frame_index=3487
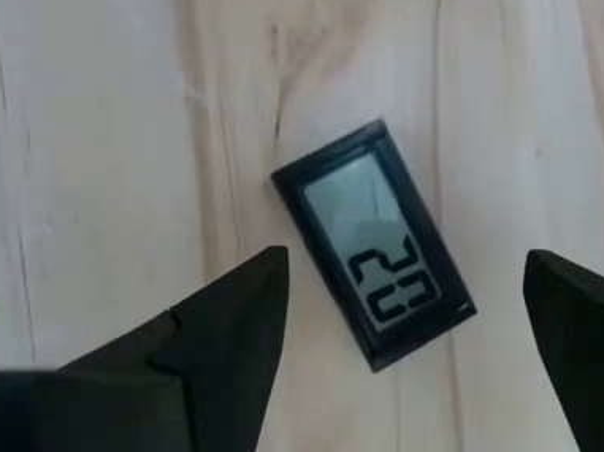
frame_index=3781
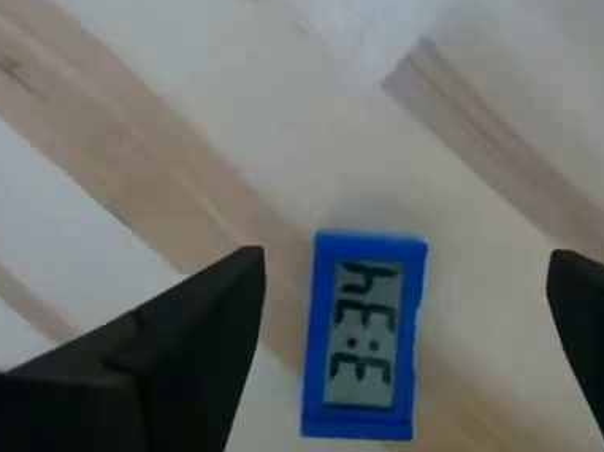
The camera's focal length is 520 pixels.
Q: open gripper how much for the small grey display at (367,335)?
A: About 0.021 metres across.
